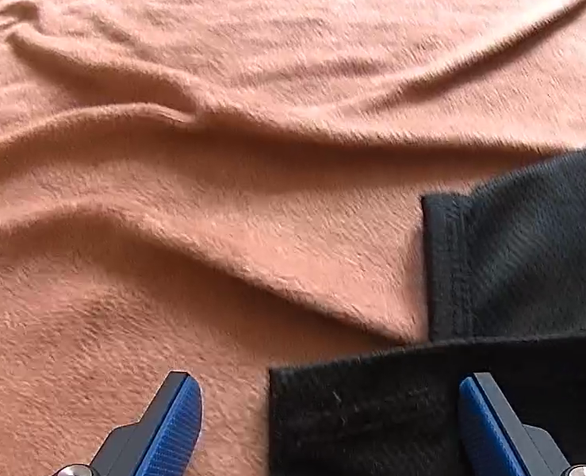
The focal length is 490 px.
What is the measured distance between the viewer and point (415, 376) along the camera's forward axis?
112mm

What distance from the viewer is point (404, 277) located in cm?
13.0

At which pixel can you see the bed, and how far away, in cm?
[162, 59], 18.9 cm

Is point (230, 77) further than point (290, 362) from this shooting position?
Yes

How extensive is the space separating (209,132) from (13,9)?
19.9 cm

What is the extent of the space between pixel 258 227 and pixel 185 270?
2.5 centimetres

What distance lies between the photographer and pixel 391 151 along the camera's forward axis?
0.493 ft

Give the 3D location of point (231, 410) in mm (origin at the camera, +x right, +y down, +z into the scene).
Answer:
(-16, 44, 120)

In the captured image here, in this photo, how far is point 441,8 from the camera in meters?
0.193

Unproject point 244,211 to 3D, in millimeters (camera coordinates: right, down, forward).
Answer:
(-15, -8, 145)

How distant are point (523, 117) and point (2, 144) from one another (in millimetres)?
201

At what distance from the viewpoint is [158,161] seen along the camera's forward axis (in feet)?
0.523

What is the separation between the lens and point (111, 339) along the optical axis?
132 mm

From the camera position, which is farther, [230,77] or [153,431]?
[230,77]

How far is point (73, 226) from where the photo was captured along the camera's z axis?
0.493ft

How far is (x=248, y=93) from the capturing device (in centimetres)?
16.8

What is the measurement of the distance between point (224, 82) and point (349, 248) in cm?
8.6

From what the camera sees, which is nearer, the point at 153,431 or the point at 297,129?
the point at 153,431
